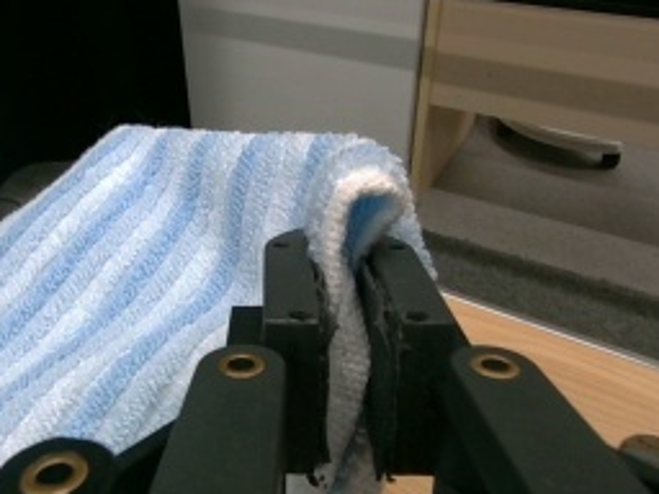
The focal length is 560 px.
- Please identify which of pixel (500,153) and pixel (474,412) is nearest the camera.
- pixel (474,412)
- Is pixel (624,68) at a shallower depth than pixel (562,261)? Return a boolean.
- true
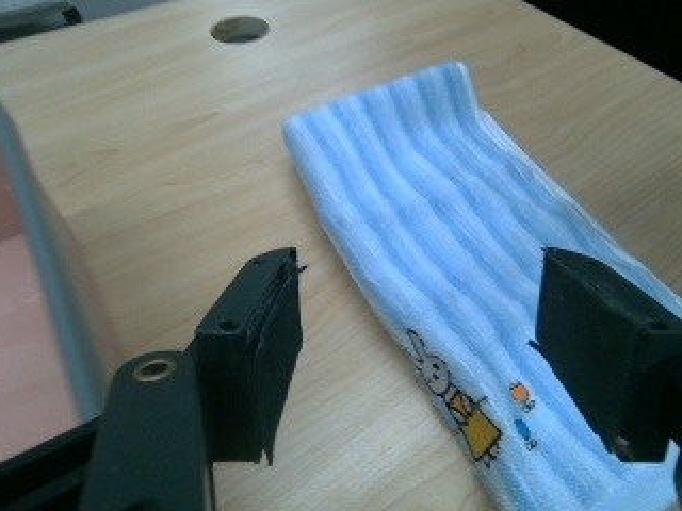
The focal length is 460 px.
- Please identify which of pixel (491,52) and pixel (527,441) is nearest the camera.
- pixel (527,441)
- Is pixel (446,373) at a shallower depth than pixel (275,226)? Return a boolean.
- true
